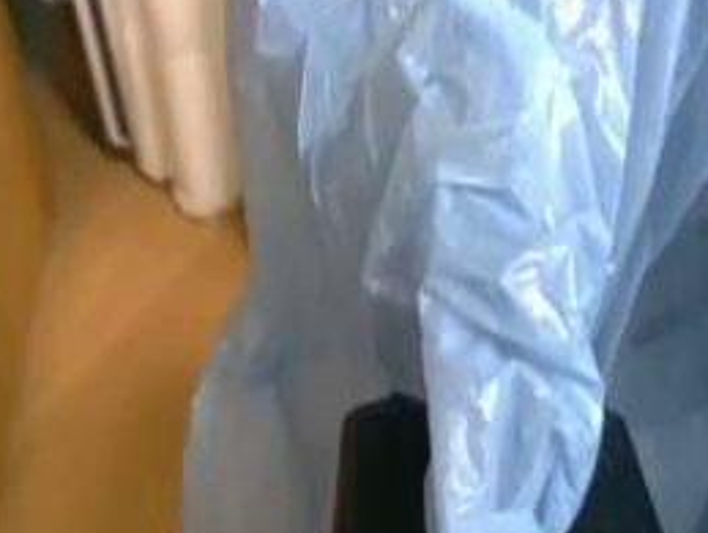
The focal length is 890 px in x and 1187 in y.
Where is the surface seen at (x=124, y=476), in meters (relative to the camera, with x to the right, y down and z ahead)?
(-0.124, 0.087, 0.489)

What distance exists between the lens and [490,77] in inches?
4.23

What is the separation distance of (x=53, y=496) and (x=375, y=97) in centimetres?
41.9

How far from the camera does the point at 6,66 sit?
505 millimetres

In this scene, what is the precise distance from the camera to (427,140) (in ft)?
0.352

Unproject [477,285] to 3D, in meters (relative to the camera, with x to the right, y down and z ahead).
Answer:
(0.014, 0.002, 0.101)

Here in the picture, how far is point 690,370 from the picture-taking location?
0.780 ft

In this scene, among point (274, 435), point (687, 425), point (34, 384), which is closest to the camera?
point (274, 435)

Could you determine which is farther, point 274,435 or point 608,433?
point 274,435

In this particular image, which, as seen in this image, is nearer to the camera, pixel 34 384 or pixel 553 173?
pixel 553 173

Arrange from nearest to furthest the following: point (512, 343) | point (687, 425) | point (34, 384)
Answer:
1. point (512, 343)
2. point (687, 425)
3. point (34, 384)

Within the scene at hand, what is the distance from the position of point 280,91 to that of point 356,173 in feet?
0.060

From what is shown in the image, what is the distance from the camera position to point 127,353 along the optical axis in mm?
526

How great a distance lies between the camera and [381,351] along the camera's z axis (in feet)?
0.411

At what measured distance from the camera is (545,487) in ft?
0.329

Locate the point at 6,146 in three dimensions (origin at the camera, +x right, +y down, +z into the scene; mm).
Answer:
(-187, -48, 502)

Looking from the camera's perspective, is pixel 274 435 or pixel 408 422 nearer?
pixel 408 422

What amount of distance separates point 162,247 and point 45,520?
0.481 feet

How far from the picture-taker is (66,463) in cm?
49.4

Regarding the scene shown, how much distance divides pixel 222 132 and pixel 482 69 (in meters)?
0.438

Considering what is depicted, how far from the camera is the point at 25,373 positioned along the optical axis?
1.711 feet
